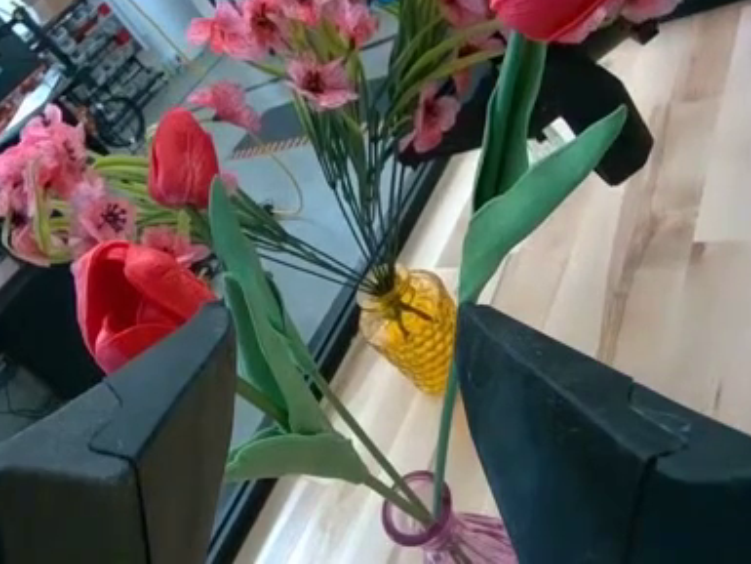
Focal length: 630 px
Prompt: is the gripper right of the green leaf seen at column 515, row 211
Write 1 for yes and 0 for no.
Response: 0

Prompt: is the gripper right of the red tulip seen at column 143, row 293
Write 1 for yes and 0 for no.
Response: 1

Prompt: In the wrist image, what vertical offset does the pink flower seen at column 320, row 82 have from the end effector's pointing axis (meters)? Leave out the unit. Positive means up.
Response: 0.016

Prompt: depth from camera for the pink flower seen at column 320, row 82
In meters, please. Leave out the unit.
Response: 0.279

